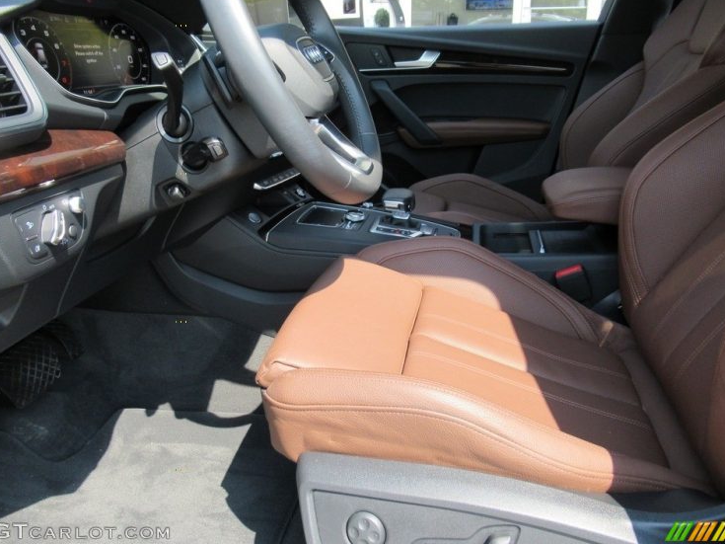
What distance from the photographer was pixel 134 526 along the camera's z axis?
137cm

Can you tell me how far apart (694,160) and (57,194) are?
1.06 m

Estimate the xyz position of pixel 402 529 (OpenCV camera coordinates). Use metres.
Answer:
(0.05, 0.33, 0.86)

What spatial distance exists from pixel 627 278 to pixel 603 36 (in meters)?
1.64

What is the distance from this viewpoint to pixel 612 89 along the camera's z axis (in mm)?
2173

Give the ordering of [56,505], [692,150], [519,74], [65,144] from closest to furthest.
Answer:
[65,144]
[692,150]
[56,505]
[519,74]

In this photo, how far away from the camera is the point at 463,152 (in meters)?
2.73

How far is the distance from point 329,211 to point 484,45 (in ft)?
3.92

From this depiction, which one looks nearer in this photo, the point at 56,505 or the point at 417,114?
the point at 56,505

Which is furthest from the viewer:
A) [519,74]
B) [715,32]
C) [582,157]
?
[519,74]

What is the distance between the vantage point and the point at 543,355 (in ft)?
3.84

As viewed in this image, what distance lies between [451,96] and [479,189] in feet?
1.91

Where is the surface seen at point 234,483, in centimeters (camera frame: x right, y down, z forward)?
(-28, 47, 148)

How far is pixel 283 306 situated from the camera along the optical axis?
1.63 meters

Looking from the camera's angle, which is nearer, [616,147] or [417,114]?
[616,147]

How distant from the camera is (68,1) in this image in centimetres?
108

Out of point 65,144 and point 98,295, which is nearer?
point 65,144

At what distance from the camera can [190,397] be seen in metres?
1.66

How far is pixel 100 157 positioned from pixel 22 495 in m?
0.81

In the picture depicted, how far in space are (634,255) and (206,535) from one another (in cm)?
100

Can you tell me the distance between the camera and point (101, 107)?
1.10 meters

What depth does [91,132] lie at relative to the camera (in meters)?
1.07

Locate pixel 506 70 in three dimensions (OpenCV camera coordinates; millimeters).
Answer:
(566, -790, 2612)
